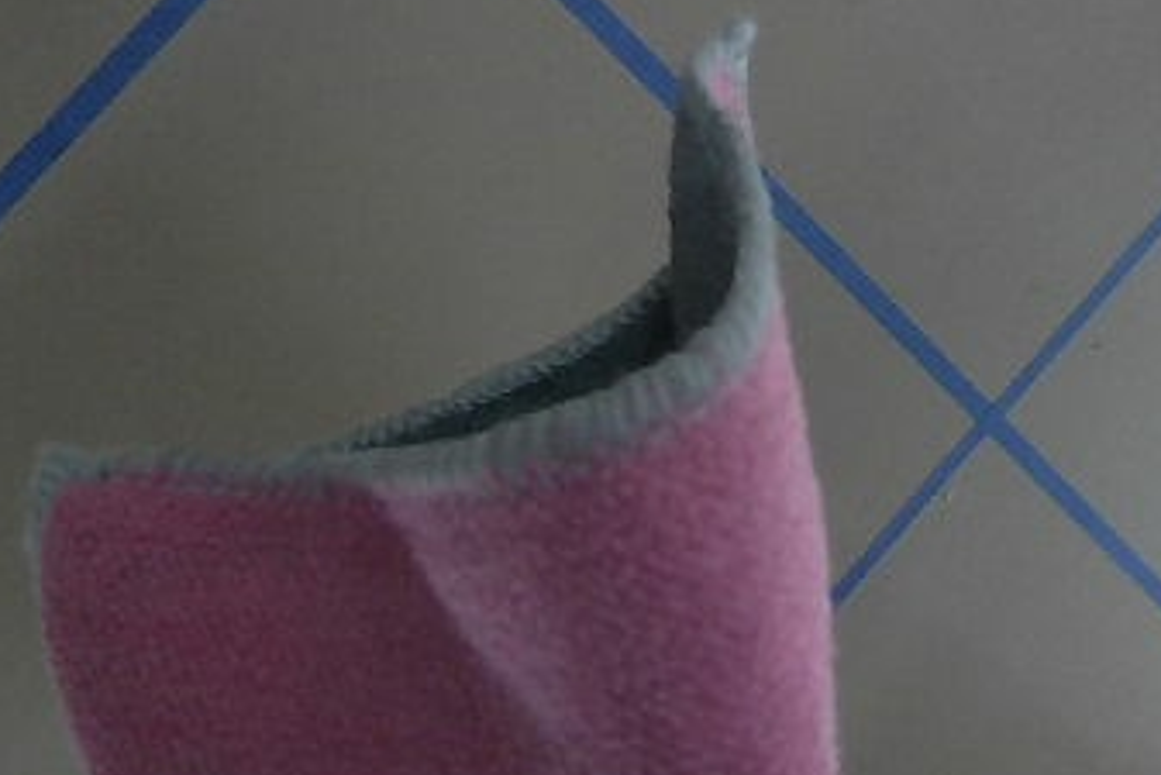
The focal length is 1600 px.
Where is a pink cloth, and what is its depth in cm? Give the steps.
Pixel: (453, 697)
Opposite edges: (47, 615), (819, 493)
Span in the image = √((819 - 47)² + (615 - 493)²) = 782 px
Physical span ≈ 8.7 cm
Distance = focal length · physical span / span in the image = 1600 · 8.7 / 782 = 17.8 cm
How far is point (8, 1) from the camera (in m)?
0.437
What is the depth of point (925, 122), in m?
0.614
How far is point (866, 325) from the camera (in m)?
0.639
